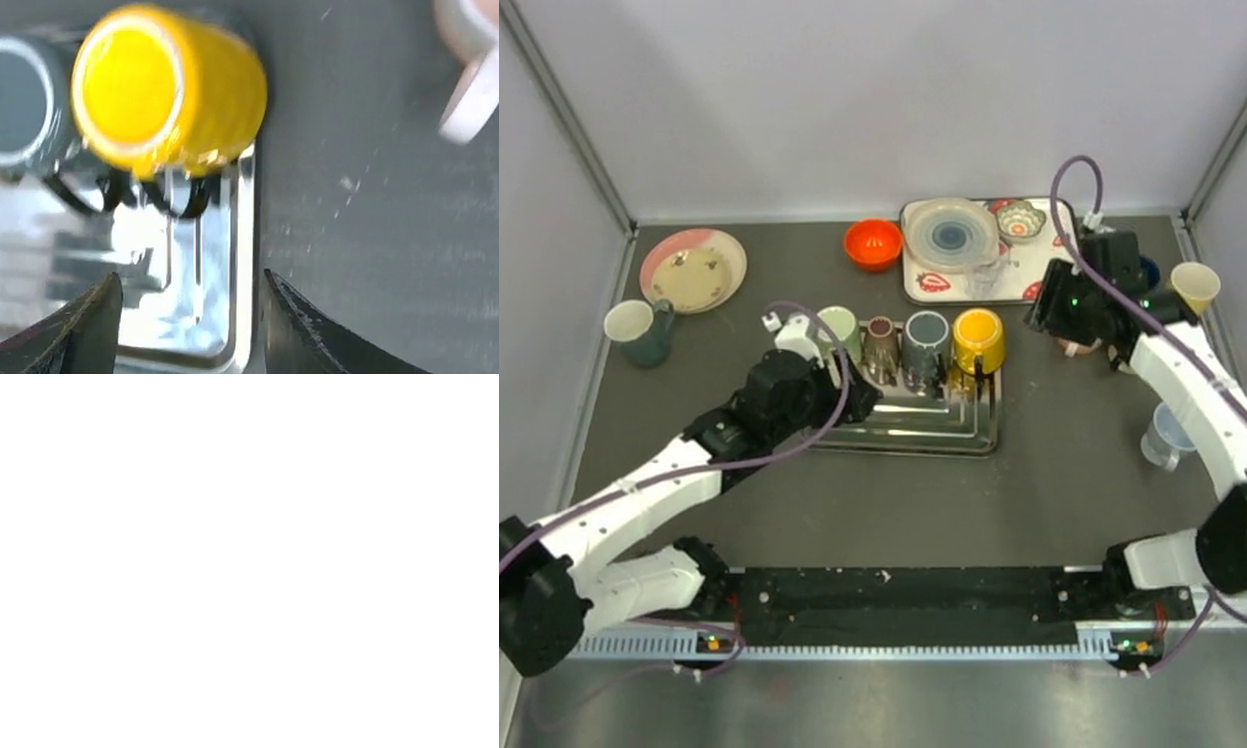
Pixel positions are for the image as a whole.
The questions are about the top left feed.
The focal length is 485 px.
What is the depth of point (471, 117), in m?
0.21
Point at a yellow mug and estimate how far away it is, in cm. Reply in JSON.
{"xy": [166, 83], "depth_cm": 23.9}
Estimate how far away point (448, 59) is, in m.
0.28
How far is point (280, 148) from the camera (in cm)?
31.9
